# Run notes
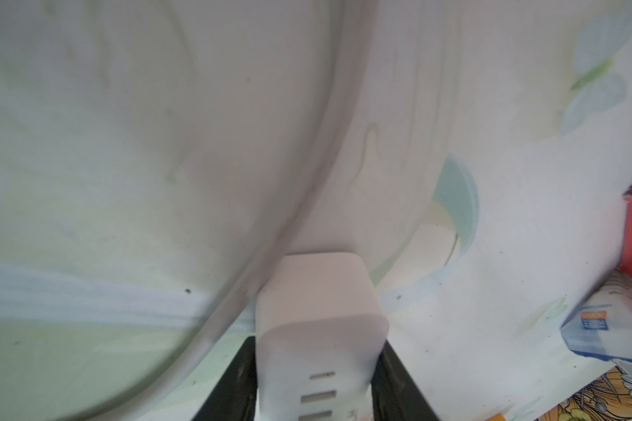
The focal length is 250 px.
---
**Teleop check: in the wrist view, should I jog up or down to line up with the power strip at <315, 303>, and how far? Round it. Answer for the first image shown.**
up: 3 cm

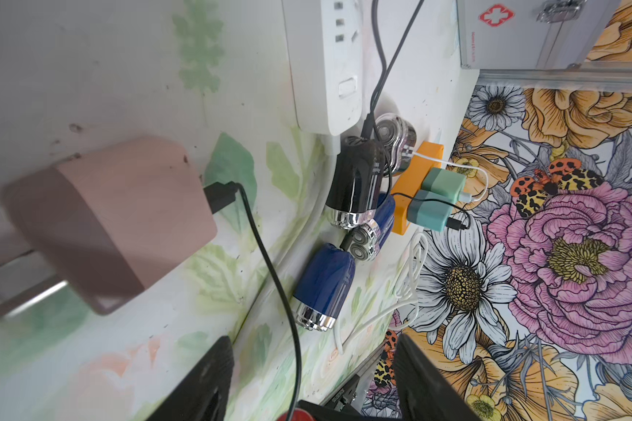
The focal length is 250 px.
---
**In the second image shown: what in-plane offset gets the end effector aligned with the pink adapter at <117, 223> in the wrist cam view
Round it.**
left: 6 cm, then up: 5 cm

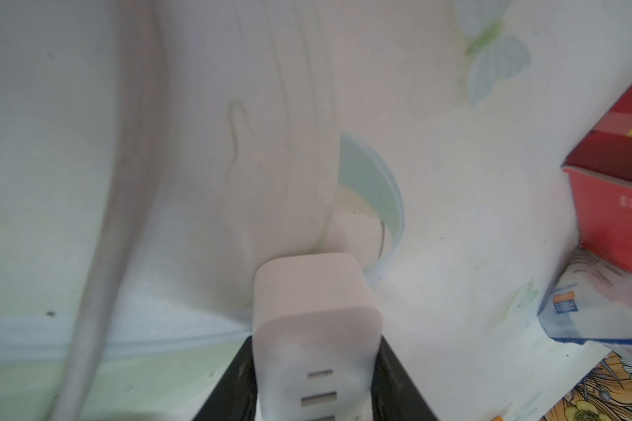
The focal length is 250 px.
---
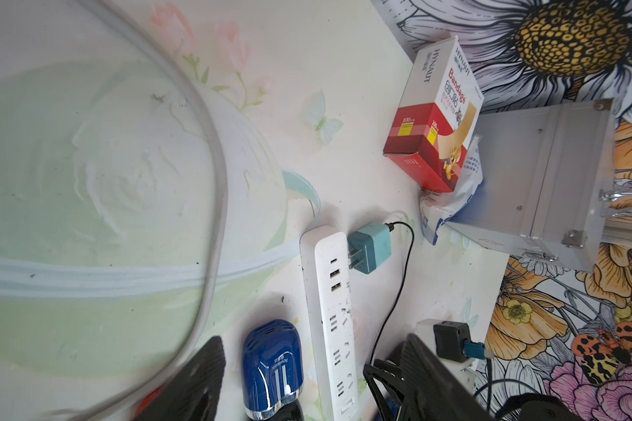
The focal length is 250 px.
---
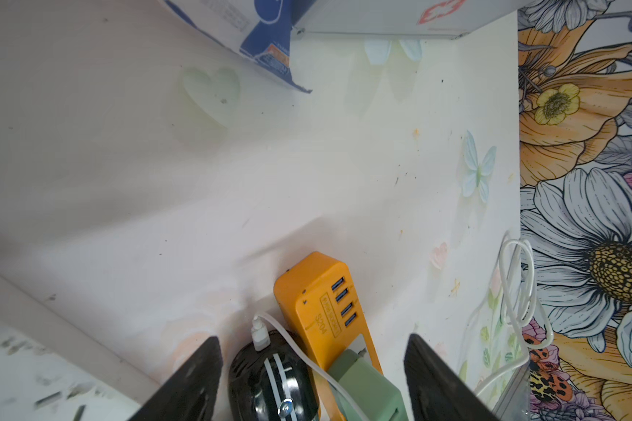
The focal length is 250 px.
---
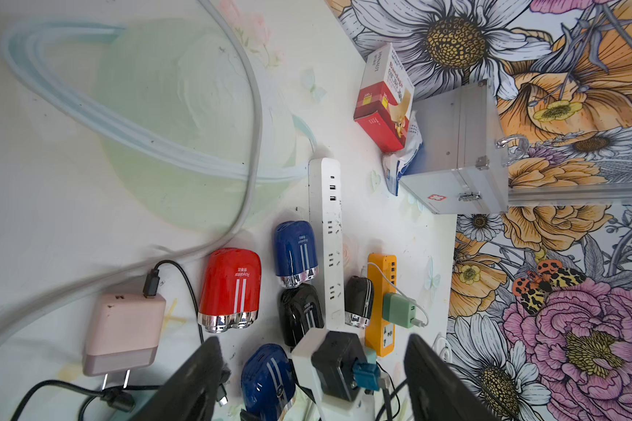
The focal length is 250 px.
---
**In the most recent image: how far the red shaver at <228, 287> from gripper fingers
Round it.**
15 cm

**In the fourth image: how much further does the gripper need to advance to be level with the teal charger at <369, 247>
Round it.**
16 cm

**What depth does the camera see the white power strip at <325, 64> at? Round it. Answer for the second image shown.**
13 cm

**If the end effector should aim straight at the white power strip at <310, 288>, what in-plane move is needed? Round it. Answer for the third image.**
left: 0 cm, then up: 3 cm

